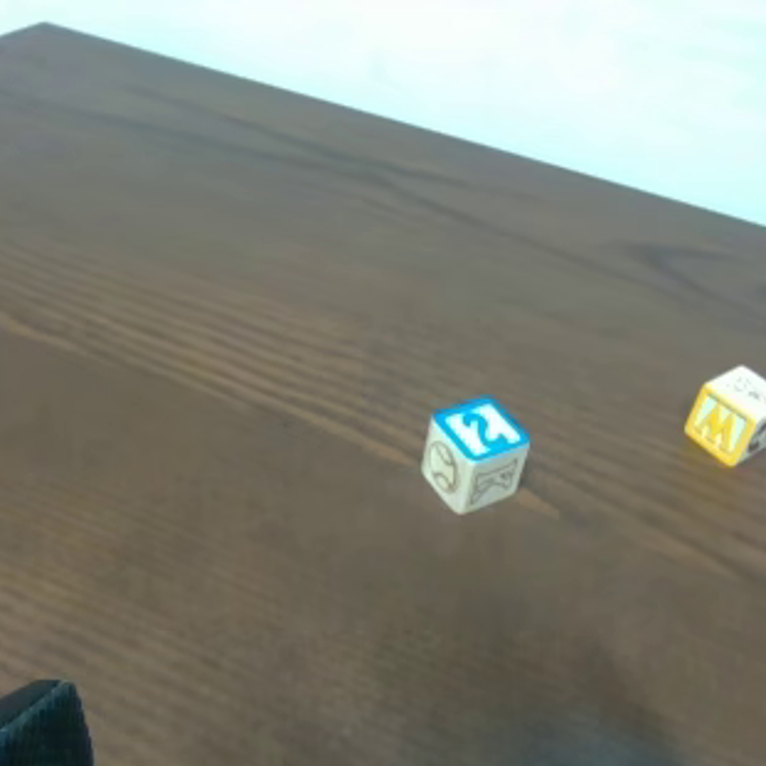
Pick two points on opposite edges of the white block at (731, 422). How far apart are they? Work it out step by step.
Actual size ≈ 4.0 cm
Endpoints: (712, 451), (761, 377)
Size in the image = √((761 - 712)² + (451 - 377)²) = 89 px
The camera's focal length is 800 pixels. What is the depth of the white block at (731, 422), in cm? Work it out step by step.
Distance from the camera = focal length × actual size / size in the image = 800 × 4.0 / 89 = 36.0 cm
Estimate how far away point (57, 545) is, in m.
0.276
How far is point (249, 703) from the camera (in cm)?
24.6
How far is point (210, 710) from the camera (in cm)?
24.2
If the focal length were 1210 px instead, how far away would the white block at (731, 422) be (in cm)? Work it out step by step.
Distance from the camera = focal length × actual size / size in the image = 1210 × 4.0 / 89 = 54.4 cm
